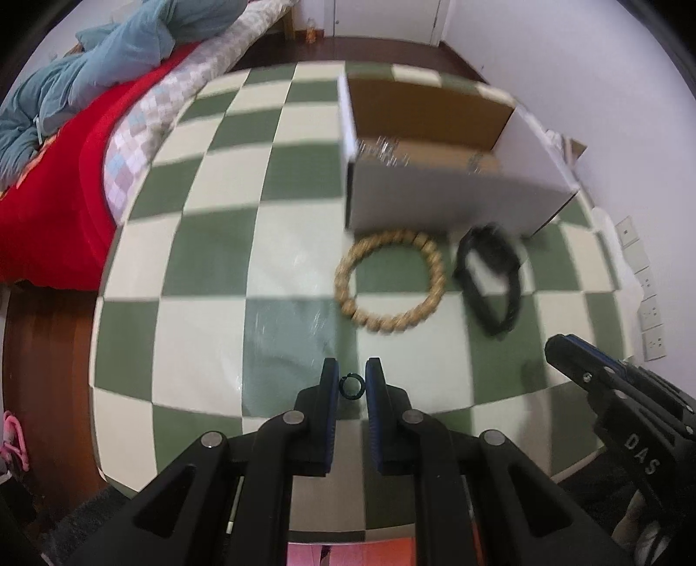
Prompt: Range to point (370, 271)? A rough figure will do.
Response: 19 cm or so.

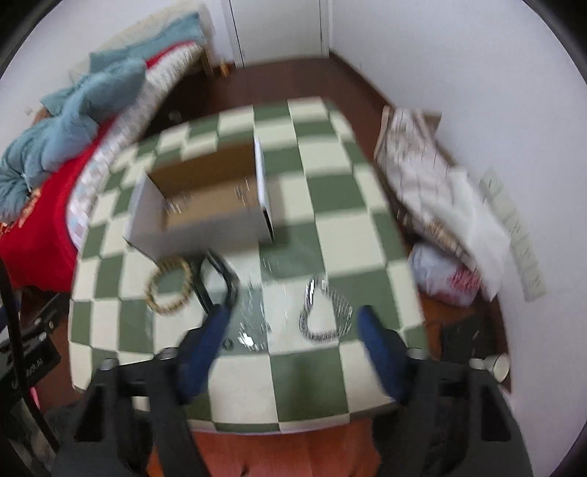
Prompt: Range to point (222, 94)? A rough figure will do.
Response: 137 cm or so.

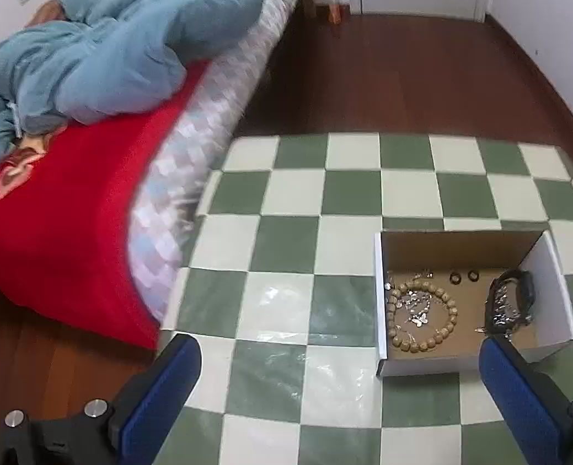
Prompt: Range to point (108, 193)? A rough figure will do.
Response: 44 cm or so.

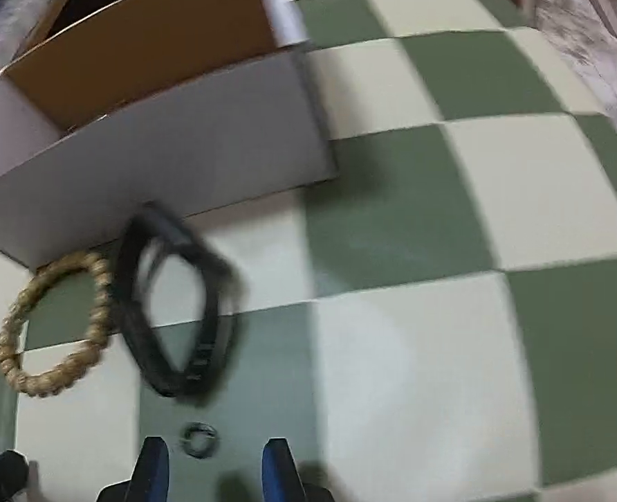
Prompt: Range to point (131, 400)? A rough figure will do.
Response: 16 cm or so.

